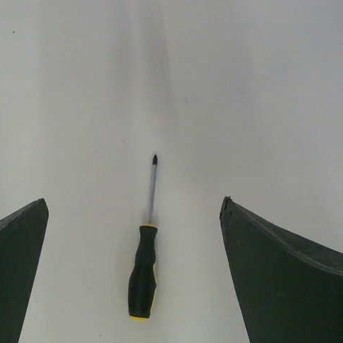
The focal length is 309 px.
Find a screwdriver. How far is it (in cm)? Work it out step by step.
Position in the image: (147, 236)
Edges: (138, 318), (156, 155)
Size in the image = sqrt((156 - 138)**2 + (318 - 155)**2) = 164 px
Real size ~ 15.5 cm
Distance from the camera = focal length * real size / size in the image = 309 * 15.5 / 164 = 29.2 cm
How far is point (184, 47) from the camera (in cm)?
36.1
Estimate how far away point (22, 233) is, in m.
0.115
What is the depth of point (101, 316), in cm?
28.7
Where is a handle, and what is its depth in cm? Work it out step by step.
Position in the image: (143, 274)
Edges: (137, 319), (152, 224)
Size in the image = sqrt((152 - 137)**2 + (319 - 224)**2) = 96 px
Real size ~ 8.2 cm
Distance from the camera = focal length * real size / size in the image = 309 * 8.2 / 96 = 26.4 cm
